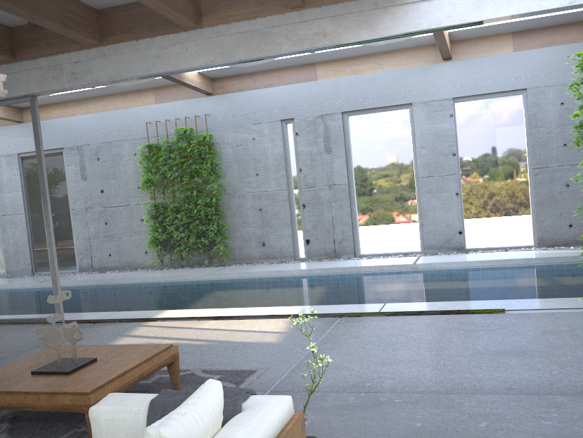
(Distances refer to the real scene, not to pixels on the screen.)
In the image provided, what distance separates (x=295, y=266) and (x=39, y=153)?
4.46 meters

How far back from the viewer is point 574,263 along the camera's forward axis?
8473 mm

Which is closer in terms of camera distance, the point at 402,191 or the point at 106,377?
the point at 106,377

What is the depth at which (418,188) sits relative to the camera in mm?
10247

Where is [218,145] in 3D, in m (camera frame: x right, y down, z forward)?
(-1.32, -1.32, 11.26)

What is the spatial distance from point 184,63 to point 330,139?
4354mm

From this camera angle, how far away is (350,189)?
34.8ft

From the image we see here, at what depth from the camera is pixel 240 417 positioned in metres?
2.54

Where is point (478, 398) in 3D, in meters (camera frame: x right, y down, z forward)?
(1.16, 1.11, 3.84)

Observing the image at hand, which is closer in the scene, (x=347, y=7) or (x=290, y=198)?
(x=347, y=7)

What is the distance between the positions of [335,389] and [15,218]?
517cm

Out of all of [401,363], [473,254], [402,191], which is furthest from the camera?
[402,191]

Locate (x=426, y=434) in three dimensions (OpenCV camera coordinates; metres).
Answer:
(0.74, 1.18, 3.41)

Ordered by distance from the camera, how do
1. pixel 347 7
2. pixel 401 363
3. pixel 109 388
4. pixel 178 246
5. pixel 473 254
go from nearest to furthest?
1. pixel 109 388
2. pixel 401 363
3. pixel 347 7
4. pixel 473 254
5. pixel 178 246

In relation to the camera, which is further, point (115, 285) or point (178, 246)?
point (178, 246)

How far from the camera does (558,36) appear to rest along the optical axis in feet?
31.0

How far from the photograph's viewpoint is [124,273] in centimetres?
1160

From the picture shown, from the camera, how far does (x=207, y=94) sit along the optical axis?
11.3 metres

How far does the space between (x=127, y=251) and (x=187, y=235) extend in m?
1.47

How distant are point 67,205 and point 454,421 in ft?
34.5

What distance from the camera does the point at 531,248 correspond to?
31.7 ft

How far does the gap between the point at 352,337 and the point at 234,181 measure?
6.12 m

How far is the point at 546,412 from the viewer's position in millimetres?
3542
